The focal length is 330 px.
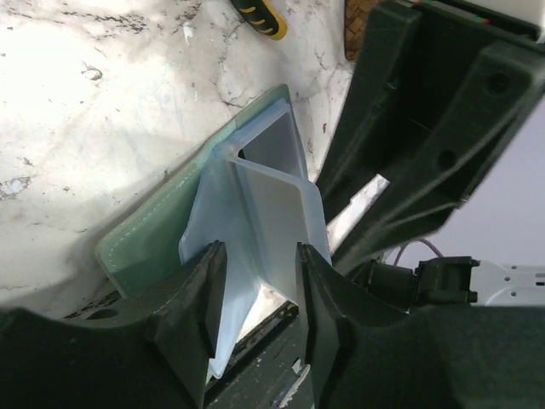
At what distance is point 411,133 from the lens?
0.579 feet

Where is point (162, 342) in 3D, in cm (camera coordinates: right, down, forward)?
(-2.2, 2.6, 6.5)

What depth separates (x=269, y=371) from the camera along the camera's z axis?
0.265m

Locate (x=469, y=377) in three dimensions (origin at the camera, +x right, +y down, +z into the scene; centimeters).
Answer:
(1.7, 1.5, 3.0)

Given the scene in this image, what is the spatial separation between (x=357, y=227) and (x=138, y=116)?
0.106 m

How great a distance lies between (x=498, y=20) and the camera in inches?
5.07

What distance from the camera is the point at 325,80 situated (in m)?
0.285

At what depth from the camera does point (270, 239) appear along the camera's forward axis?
6.64 inches

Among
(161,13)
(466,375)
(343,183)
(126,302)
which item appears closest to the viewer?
(466,375)

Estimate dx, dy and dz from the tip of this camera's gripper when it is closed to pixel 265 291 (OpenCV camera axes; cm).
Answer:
(0.0, 4.0, 8.9)

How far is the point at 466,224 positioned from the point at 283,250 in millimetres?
651

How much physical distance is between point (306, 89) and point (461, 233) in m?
0.587

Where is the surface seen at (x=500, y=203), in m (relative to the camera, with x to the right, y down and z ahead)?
(0.440, -0.011, 0.646)

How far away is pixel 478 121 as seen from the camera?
122 mm

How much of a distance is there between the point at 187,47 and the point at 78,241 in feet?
0.308

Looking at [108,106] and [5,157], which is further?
[108,106]

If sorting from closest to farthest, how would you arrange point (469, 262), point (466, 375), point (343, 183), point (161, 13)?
point (466, 375)
point (161, 13)
point (343, 183)
point (469, 262)

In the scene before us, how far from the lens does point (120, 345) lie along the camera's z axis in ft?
0.159

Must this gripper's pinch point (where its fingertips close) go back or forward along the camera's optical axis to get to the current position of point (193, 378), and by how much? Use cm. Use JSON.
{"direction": "back", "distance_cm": 5.9}

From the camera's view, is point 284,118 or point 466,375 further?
point 284,118

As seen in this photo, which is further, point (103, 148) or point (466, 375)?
point (103, 148)

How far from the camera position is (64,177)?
109mm

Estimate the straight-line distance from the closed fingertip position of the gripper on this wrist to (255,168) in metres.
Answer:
0.037

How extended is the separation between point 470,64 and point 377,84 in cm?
3.7

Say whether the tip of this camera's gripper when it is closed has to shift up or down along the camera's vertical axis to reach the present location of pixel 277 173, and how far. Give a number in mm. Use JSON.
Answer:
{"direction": "up", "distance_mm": 34}

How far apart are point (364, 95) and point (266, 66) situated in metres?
0.074

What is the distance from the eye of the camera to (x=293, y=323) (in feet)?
0.975
